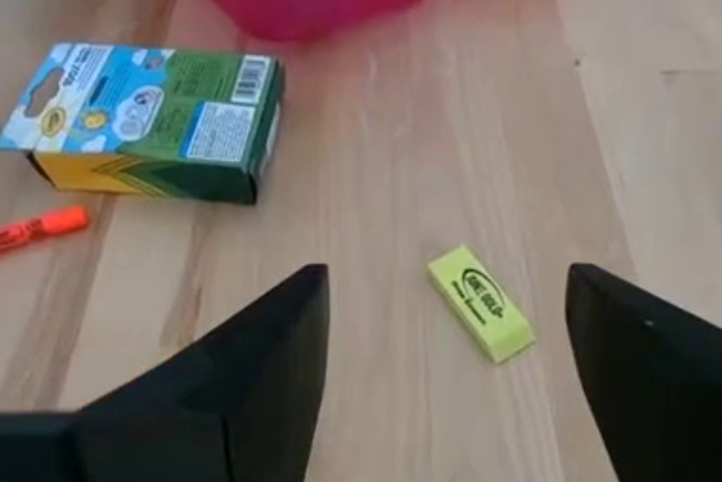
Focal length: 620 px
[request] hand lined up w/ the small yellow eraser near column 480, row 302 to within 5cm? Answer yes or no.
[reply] No
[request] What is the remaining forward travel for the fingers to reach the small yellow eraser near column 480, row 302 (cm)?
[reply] 12.1cm
